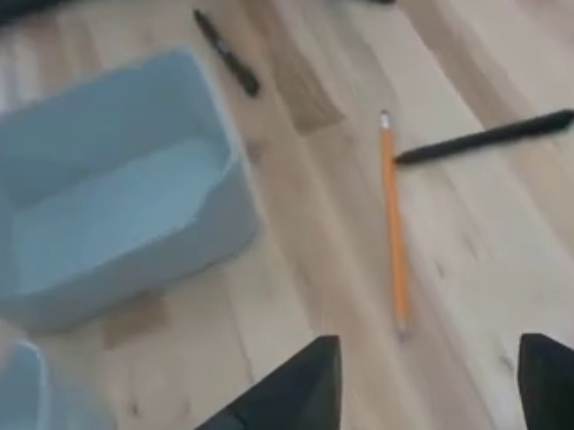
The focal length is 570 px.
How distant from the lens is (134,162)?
0.49 metres

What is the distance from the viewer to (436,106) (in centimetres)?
45.2

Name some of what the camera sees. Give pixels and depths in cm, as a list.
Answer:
- pencil (392, 227): 39.5 cm

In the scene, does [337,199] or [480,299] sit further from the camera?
[337,199]

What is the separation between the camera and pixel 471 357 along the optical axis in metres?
0.33

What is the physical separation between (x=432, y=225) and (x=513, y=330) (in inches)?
3.69

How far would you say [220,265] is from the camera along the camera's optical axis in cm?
41.7

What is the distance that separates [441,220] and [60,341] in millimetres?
276

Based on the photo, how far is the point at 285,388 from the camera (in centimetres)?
8.1

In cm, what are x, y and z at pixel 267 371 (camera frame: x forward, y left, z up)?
(36.3, 1.1, -9.9)

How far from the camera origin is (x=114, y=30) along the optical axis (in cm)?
60.7

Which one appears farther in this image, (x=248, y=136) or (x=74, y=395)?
(x=248, y=136)

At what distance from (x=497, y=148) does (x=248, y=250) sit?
0.653ft

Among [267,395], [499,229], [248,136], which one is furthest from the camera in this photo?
[248,136]

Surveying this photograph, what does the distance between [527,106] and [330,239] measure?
18.8 cm

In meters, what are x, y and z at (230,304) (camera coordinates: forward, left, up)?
(0.397, 0.037, -0.061)

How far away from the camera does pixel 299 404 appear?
0.07m

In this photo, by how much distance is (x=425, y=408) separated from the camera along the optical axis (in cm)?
32.4
